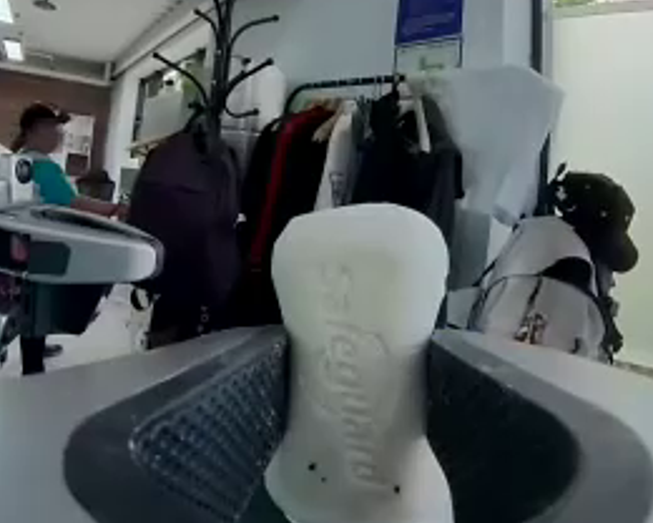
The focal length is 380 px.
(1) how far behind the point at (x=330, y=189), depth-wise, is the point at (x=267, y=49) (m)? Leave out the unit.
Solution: 0.99
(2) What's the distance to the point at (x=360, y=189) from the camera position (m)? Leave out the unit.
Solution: 1.01
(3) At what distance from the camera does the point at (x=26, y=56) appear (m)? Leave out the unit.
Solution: 4.26
